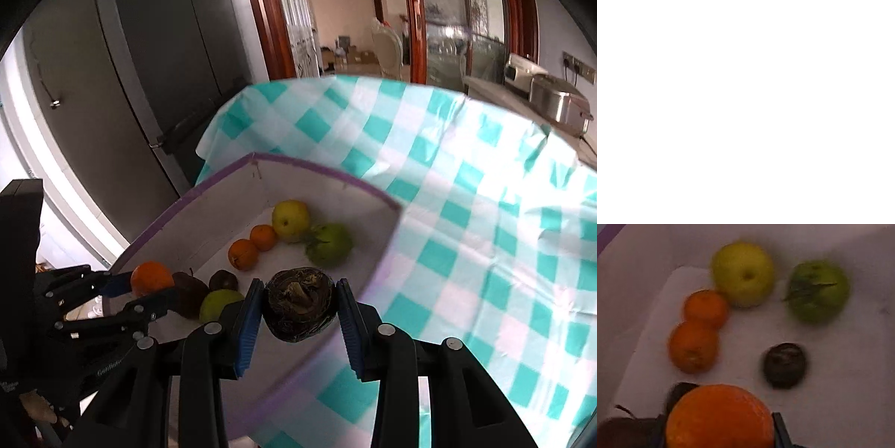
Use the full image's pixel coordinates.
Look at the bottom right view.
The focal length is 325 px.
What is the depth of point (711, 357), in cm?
27.1
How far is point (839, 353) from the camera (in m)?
0.29
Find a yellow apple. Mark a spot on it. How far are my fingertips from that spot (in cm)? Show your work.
Where the fingertips would meet: at (721, 429), depth ≈ 13.1 cm
Yellow apple: at (742, 273), depth ≈ 28.5 cm
Ahead = object depth - fingertip depth = 28.5 - 13.1 = 15.4 cm
Right of the fingertips ≈ 1.9 cm
Down from the fingertips ≈ -9.9 cm
Total distance = √(ahead² + right² + down²) = √(15.4² + 1.9² + (-9.9)²) = 18.4 cm
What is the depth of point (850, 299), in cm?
32.4
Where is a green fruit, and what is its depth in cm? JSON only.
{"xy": [817, 291], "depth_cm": 26.6}
